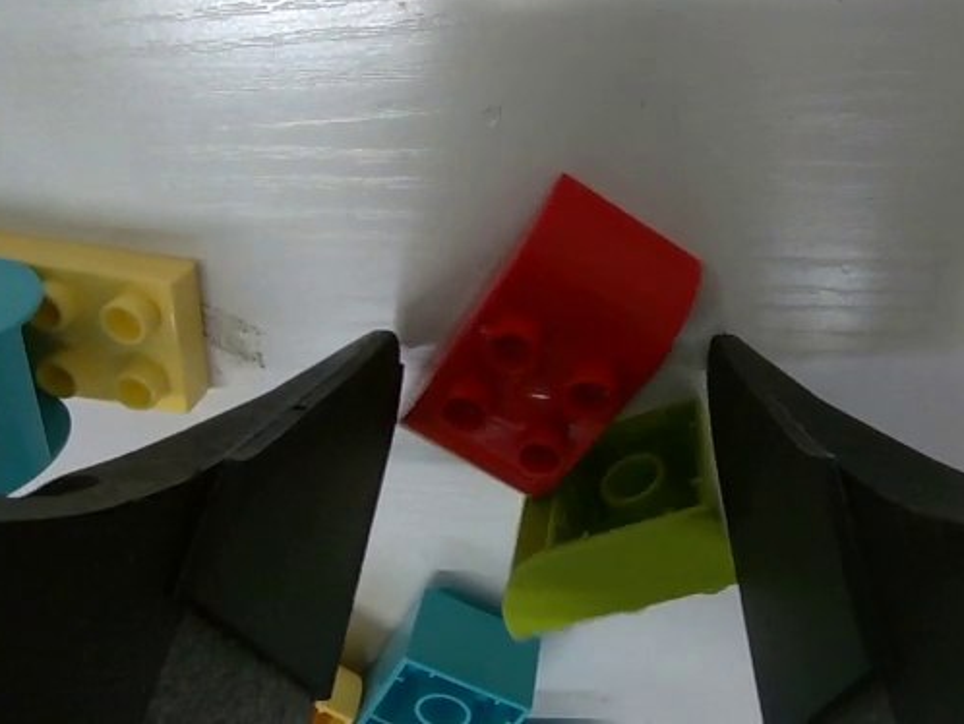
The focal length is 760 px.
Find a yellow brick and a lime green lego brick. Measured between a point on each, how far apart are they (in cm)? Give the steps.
Yellow brick: pixel (113, 335), depth ≈ 14.2 cm
Lime green lego brick: pixel (630, 539), depth ≈ 13.1 cm
Difference across the image ≈ 10.3 cm
Depth difference = 14.2 − 13.1 = 1.1 cm
Straight-line distance = √(difference across the image² + depth difference²) = √(10.3² + 1.1²) = 10.4 cm
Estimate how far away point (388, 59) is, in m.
0.130
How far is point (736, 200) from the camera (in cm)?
13.6
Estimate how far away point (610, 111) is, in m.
0.131
